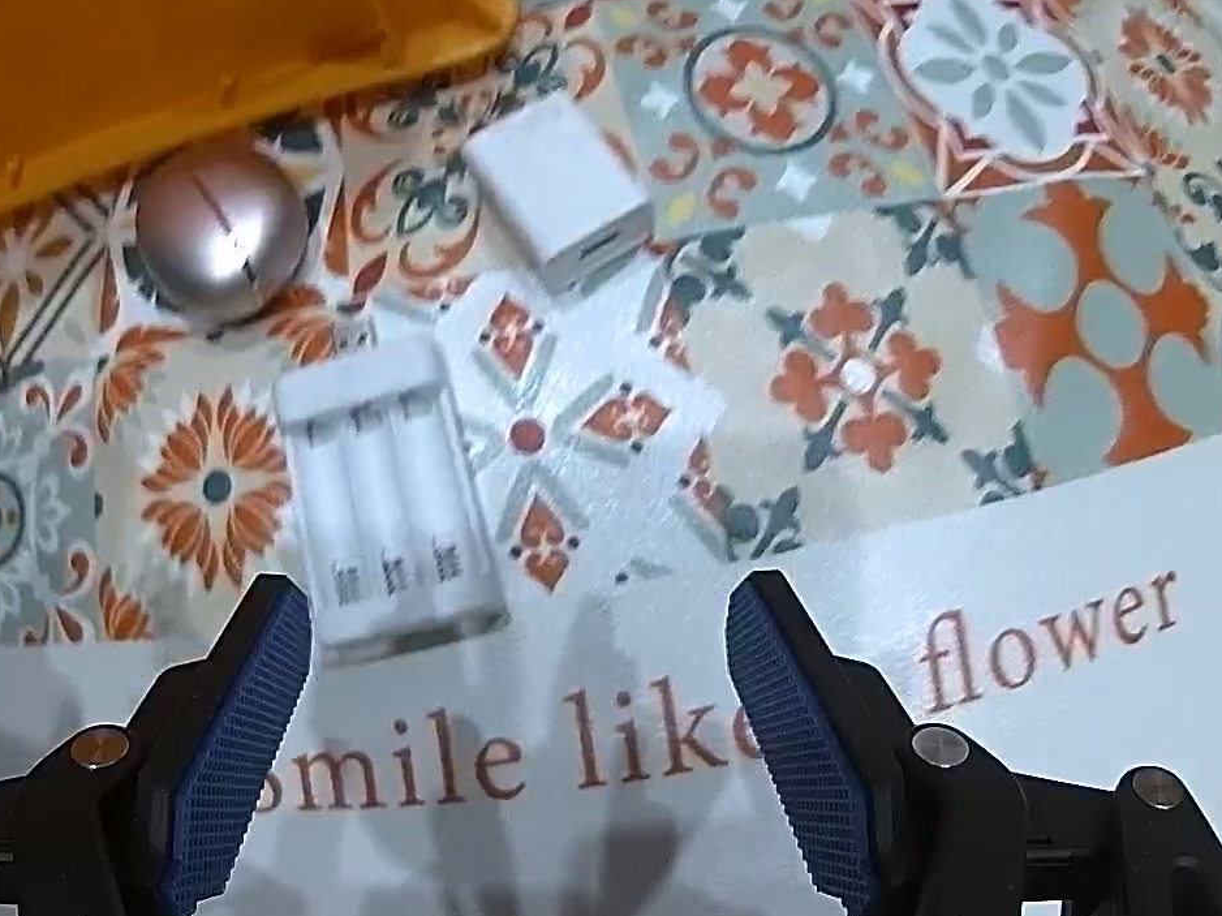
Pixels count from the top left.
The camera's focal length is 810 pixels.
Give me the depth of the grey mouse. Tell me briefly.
Close to 21.8 centimeters.
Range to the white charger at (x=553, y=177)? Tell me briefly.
Somewhere near 21.3 centimeters.
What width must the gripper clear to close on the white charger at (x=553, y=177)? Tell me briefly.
3.6 centimeters, roughly.
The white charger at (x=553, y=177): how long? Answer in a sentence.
It's about 5.1 centimeters long.
